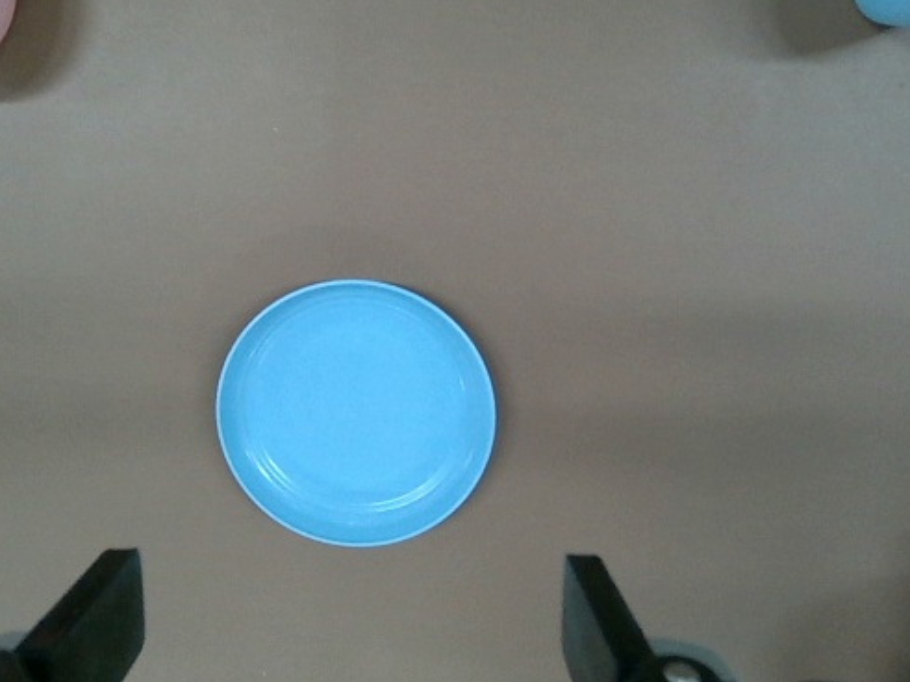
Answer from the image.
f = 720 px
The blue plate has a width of 8 in.
